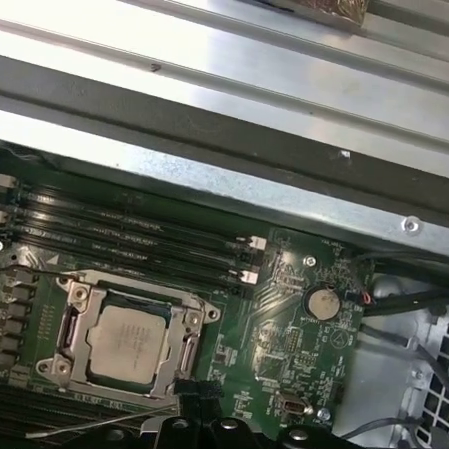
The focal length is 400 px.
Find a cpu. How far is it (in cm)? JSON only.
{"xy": [132, 339], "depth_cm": 24.0}
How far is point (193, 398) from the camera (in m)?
0.143
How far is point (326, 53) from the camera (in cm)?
26.9
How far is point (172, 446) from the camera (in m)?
0.100
